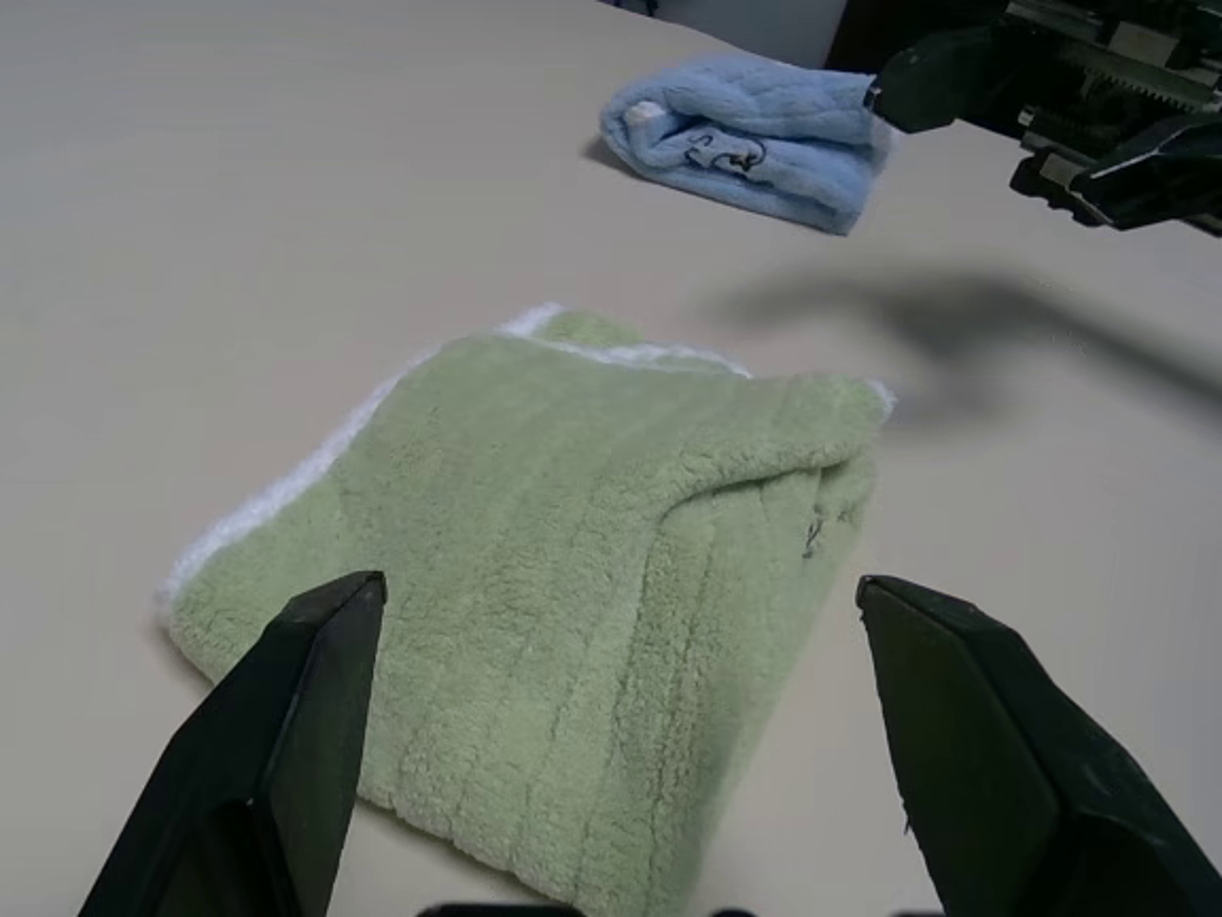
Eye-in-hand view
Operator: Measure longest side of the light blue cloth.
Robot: In real life, the light blue cloth is about 14.5cm long.
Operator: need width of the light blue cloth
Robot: From the image, the width of the light blue cloth is estimated at 7.6cm.
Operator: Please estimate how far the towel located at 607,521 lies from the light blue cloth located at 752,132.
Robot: The distance from the towel located at 607,521 to the light blue cloth located at 752,132 is 34.9cm.
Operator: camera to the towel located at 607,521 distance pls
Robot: From where the picture was taken, the towel located at 607,521 is about 18.7cm away.
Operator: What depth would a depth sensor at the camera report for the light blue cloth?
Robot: The scene depth at the light blue cloth is 44.8cm.
